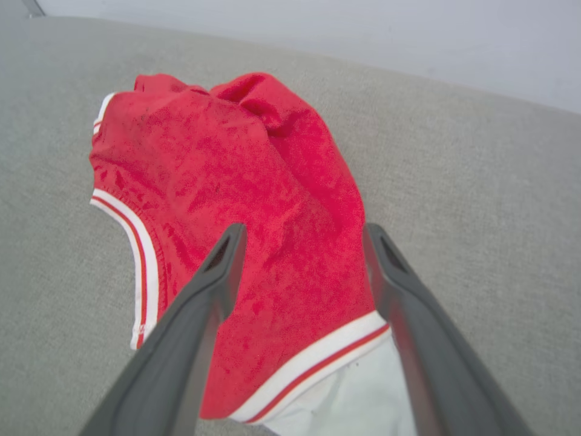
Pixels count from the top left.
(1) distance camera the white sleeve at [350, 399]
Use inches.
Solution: 6.9 in
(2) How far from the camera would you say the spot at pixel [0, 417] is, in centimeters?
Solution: 19.8 cm
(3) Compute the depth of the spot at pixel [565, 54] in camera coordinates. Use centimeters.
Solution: 41.0 cm
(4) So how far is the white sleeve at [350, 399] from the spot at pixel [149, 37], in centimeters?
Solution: 52.3 cm
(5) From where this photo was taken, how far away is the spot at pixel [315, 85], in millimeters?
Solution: 342 mm
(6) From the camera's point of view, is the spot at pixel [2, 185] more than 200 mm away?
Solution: Yes
